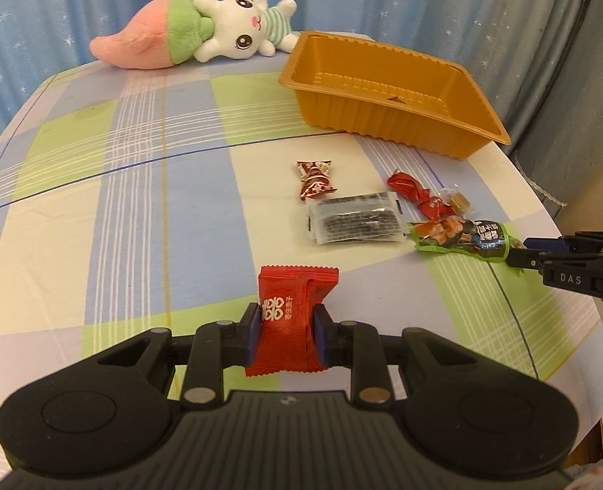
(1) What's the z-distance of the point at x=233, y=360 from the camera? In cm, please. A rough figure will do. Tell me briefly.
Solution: 10 cm from the camera.
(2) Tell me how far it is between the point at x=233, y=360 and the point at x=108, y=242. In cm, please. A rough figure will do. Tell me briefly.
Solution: Approximately 21 cm.
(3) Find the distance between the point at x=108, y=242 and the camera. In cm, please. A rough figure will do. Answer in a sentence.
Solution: The depth is 23 cm.
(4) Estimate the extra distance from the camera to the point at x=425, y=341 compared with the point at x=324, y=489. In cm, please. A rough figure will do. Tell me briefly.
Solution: Around 5 cm deeper.
